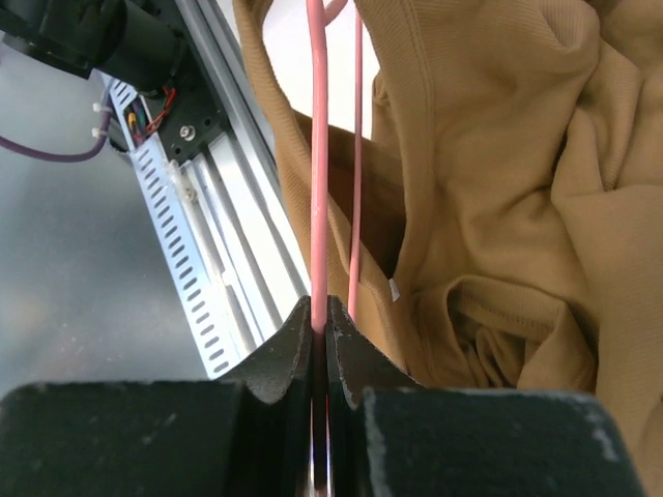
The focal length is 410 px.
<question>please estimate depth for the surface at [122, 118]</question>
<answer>Approximately 417 mm.</answer>
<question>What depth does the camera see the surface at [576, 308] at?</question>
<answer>Approximately 191 mm.</answer>
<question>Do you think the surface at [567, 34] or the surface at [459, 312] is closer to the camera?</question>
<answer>The surface at [567, 34].</answer>
